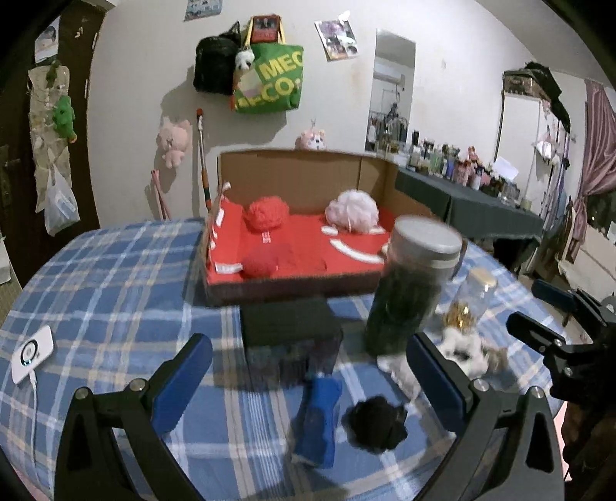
Could you tell me whether the red plush toy at (268, 212) would fit into a gap 1 inch wide?
a) Yes
b) No
b
Can you tell how far the cardboard box at (307, 180) is from the camera?
a) 12 inches
b) 18 inches
c) 27 inches
b
